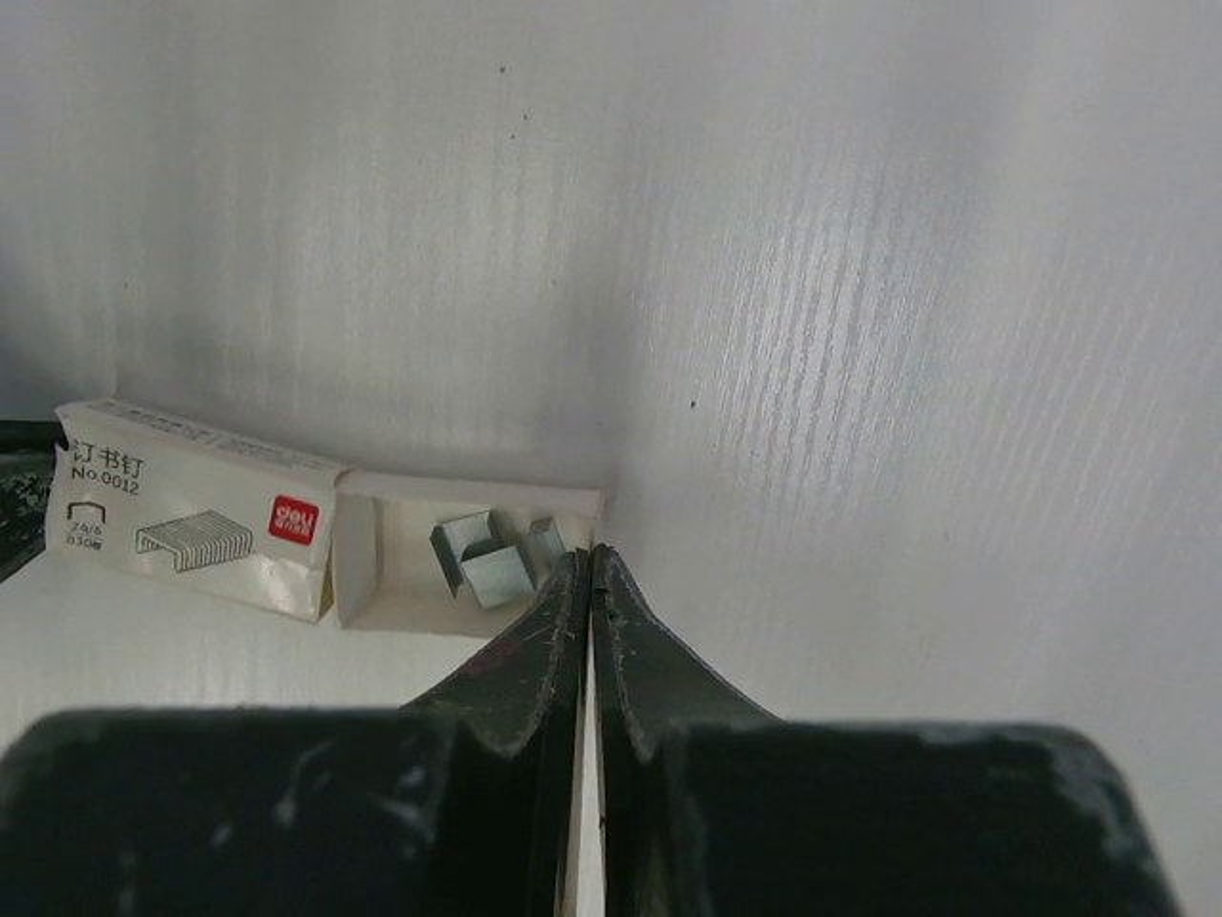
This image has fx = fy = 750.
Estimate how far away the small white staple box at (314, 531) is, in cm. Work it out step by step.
Physical size ≈ 3.1 cm
Edge pixels: (299, 617), (328, 461)
Size in pixels = √((328 − 299)² + (617 − 461)²) = 159 px
Distance = focal length × physical size ÷ size in pixels = 750 × 3.1 ÷ 159 = 14.6 cm
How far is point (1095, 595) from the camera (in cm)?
16.0
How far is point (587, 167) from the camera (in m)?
0.134
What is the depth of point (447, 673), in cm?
17.1
